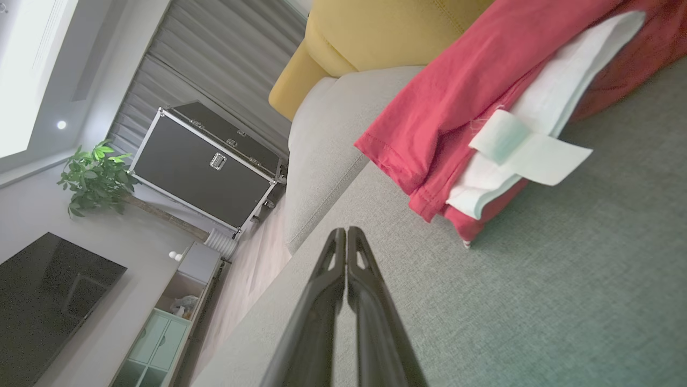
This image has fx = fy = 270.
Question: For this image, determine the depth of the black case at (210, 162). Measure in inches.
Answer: 98.0 in

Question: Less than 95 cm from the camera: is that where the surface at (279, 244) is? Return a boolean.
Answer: false

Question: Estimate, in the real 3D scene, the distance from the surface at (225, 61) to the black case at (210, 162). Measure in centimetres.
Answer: 145.5 cm

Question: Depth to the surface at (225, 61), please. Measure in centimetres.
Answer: 308.5 cm

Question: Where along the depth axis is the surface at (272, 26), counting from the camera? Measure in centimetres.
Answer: 300.6 cm

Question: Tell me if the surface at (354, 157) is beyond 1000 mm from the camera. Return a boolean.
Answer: false

